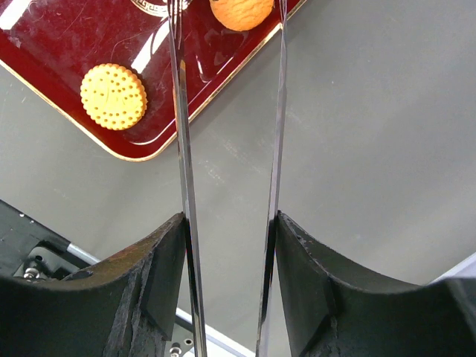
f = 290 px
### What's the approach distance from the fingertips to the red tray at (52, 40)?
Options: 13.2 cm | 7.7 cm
13.2 cm

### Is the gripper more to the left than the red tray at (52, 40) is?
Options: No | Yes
No

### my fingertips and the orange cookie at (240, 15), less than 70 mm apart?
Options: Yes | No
No

